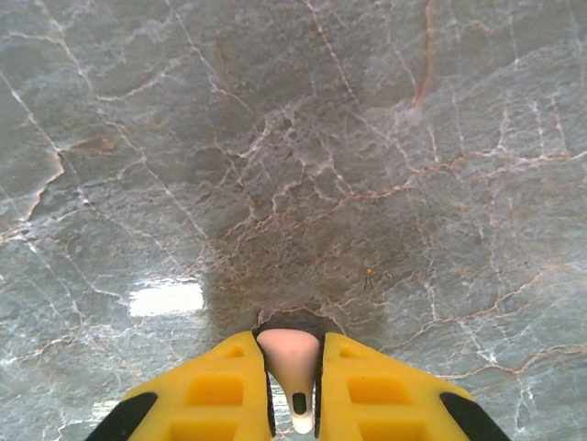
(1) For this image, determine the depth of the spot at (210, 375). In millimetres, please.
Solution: 70 mm
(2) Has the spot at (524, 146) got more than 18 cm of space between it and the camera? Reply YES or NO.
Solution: NO
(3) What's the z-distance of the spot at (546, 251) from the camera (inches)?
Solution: 3.4 in
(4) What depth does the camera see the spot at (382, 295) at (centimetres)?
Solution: 9.0 cm
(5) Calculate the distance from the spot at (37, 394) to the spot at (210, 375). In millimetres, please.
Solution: 65 mm
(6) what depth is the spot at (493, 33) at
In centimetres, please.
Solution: 6.9 cm
